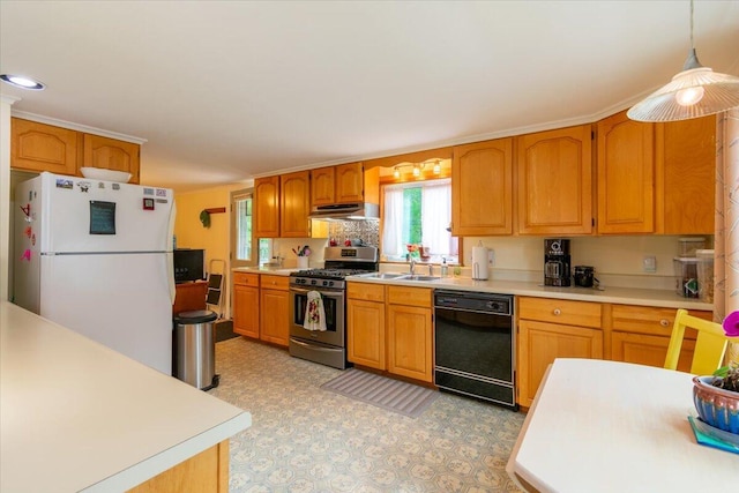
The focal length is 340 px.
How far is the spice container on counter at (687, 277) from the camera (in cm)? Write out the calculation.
Edge pixels: (684, 256), (686, 298)
Physical size ≈ 26.7 cm
Size in the image = √((686 - 684)² + (298 - 256)²) = 42 px
Depth = focal length × physical size / size in the image = 340 × 26.7 / 42 = 216.1 cm
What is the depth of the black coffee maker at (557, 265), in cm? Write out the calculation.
Edge pixels: (557, 238), (557, 286)
Physical size ≈ 38.3 cm
Size in the image = 286 - 238 = 48 px
Depth = focal length × physical size / size in the image = 340 × 38.3 / 48 = 271.3 cm
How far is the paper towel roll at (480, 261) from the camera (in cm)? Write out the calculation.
Edge pixels: (480, 246), (480, 280)
Physical size ≈ 30.7 cm
Size in the image = 280 - 246 = 34 px
Depth = focal length × physical size / size in the image = 340 × 30.7 / 34 = 307.0 cm
